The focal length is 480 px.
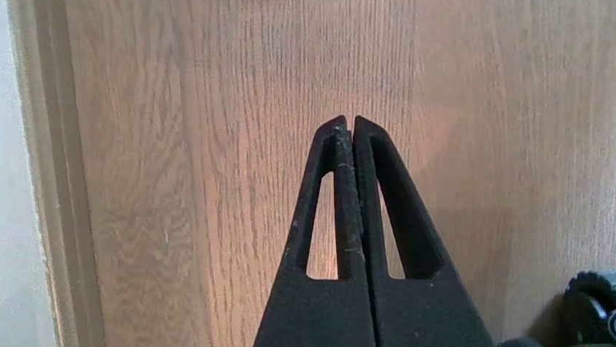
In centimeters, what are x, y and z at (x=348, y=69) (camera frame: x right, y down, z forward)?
(4.3, -11.2, 51.1)

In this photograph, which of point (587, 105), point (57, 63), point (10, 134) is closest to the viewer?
point (10, 134)

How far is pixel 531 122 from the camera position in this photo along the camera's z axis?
0.527 metres

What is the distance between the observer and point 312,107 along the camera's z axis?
1.712ft

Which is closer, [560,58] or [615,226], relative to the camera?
[560,58]

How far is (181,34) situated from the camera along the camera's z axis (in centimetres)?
49.7

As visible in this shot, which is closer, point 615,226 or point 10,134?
point 10,134

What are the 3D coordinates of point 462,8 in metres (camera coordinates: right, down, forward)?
(0.162, -0.173, 0.495)

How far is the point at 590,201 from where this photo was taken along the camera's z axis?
0.552 m

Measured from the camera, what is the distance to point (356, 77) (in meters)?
0.513

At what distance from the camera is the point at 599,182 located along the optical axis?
0.546 m

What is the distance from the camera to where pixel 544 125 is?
20.79 inches

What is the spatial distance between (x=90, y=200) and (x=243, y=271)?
0.637ft

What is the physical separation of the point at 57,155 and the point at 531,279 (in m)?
0.551

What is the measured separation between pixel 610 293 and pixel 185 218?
46.2 centimetres

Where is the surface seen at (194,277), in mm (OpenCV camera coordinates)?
(-136, 124, 573)

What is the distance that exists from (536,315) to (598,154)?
8.25 inches

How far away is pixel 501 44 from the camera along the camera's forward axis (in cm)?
50.5

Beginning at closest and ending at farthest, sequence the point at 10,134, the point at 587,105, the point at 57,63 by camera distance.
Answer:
the point at 10,134 < the point at 57,63 < the point at 587,105

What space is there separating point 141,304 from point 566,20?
580 millimetres

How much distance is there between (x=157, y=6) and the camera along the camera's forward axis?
489 mm

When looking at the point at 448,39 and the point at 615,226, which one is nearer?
the point at 448,39

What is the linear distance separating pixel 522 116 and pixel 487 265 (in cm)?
18.1
